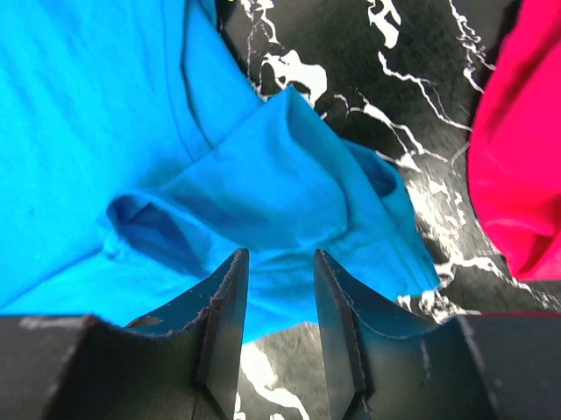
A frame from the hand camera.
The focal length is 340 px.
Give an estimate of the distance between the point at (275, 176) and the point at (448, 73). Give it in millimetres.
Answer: Around 105 millimetres.
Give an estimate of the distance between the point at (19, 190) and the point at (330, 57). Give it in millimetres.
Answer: Around 256 millimetres.
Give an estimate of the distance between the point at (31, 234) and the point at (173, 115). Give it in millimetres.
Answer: Around 169 millimetres.
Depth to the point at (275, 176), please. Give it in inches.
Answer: Close to 8 inches.
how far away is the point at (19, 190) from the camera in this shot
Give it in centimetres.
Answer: Somewhere near 27 centimetres.
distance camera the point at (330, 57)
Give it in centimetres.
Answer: Depth: 19 centimetres.
